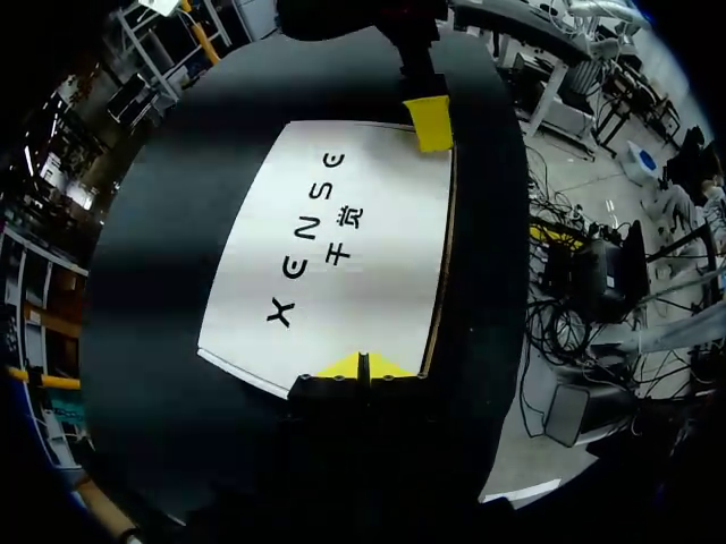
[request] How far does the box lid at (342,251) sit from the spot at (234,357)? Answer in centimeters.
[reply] Approximately 9.3 cm
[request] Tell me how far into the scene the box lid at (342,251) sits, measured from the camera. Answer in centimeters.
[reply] Approximately 12.9 cm
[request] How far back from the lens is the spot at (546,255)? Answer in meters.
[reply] Approximately 0.783 m
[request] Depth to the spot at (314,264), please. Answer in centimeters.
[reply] Approximately 12.9 cm
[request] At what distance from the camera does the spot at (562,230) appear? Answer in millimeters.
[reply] Approximately 876 mm
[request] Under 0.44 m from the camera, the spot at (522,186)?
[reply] Yep
